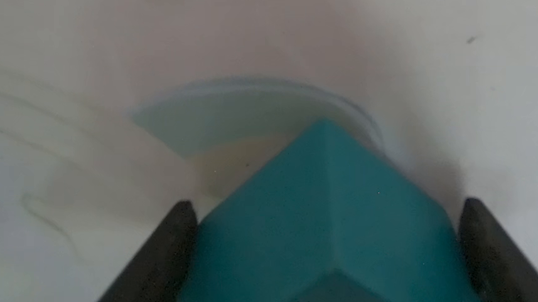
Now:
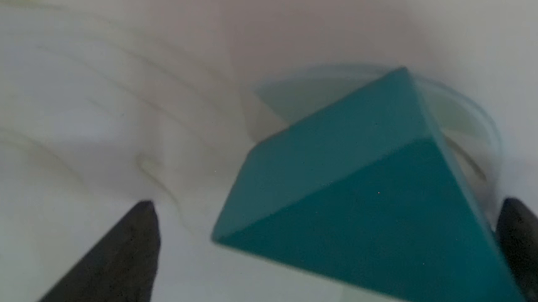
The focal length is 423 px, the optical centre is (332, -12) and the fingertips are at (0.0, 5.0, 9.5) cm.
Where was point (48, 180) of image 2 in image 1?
out of view
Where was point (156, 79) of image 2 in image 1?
[30, 117]
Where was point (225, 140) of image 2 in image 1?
[109, 171]
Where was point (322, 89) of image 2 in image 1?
[198, 107]
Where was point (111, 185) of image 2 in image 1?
[0, 229]
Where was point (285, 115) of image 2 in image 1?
[166, 139]
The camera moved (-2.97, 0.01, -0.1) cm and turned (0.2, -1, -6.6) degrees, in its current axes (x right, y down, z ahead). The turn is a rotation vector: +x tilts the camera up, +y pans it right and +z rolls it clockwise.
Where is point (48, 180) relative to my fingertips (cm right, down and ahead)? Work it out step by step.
Match in image 1: out of view, so can't triangulate
Depth ≈ 10.6 cm
Right of the camera ≈ -7.1 cm
Down from the camera ≈ 4.5 cm
From the fingertips = (right, down, depth) − fingertips = (-7.1, 4.5, 10.6) − (0.0, 5.0, 9.5) = (-7.1, -0.5, 1.1) cm
Would the fingertips close on that exact spot? no
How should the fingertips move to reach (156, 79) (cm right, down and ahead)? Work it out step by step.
Match in image 1: (30, 117)
Lens distortion: small
With the camera's turn undone = (30, 117) rotated by (-0.2, 1, 6.6) degrees = (28, 82)
Disparity in x = 28 − 156 = -128 px
Pixels from centre = 28 − 332 = -304 px
Depth = (focal length × move right − pixels from centre × move ahead) ÷ disparity = (423 × (-2.97) − (-304) × (-0.1)) ÷ (-128) = (-1256.31 − 30.4) ÷ (-128) = -1286.71 ÷ (-128) = 10.1 cm
Right of the camera ≈ -4.2 cm
Down from the camera ≈ 2.0 cm
From the fingertips = (right, down, depth) − fingertips = (-4.2, 2.0, 10.1) − (0.0, 5.0, 9.5) = (-4.2, -3.0, 0.6) cm
Would the fingertips close on that exact spot? no
